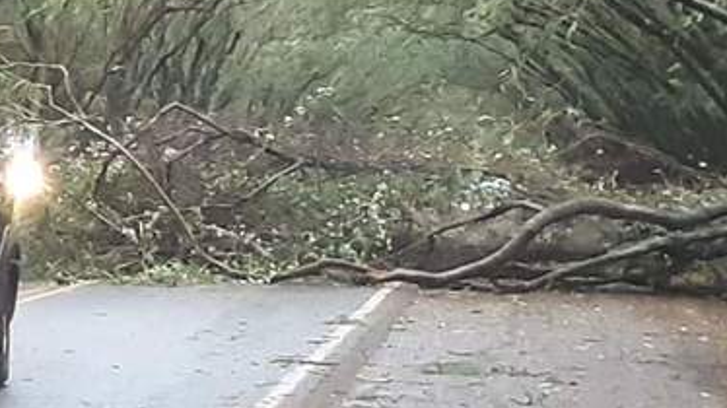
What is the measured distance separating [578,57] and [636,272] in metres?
9.97

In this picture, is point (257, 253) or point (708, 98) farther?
point (708, 98)

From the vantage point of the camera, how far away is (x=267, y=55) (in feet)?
128

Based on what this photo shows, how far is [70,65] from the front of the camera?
36183 millimetres

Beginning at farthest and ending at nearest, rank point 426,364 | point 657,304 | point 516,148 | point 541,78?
point 541,78 → point 516,148 → point 657,304 → point 426,364

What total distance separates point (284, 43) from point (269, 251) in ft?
38.4

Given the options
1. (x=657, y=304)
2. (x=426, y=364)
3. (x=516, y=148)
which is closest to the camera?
(x=426, y=364)

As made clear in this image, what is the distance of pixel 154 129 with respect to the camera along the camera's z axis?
83.5 feet

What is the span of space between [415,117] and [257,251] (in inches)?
299

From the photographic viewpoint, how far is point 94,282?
80.1ft

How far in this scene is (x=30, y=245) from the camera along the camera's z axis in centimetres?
2511

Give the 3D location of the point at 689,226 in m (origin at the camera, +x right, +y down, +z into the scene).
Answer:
(3.64, 0.25, 22.33)

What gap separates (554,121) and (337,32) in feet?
16.4

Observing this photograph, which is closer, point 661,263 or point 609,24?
point 661,263

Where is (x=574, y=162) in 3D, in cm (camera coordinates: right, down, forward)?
(331, -65, 3130)

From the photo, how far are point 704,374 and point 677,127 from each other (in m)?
16.9

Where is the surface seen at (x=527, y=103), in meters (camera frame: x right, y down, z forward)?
(3.00, -1.83, 36.50)

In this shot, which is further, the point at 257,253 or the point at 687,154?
the point at 687,154

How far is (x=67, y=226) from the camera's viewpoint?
25.2 metres

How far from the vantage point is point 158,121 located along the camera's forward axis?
25564 millimetres

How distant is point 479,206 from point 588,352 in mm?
7414

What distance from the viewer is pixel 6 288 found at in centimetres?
1337

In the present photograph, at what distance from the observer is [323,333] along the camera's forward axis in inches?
700
